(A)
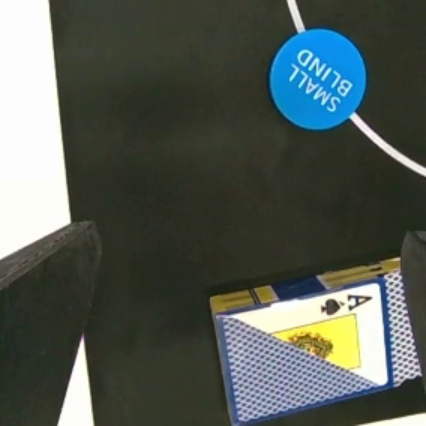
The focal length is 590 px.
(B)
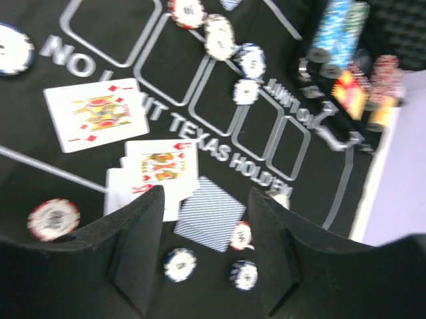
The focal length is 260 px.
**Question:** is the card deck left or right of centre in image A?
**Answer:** Right.

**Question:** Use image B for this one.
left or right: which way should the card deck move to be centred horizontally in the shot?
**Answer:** Right.

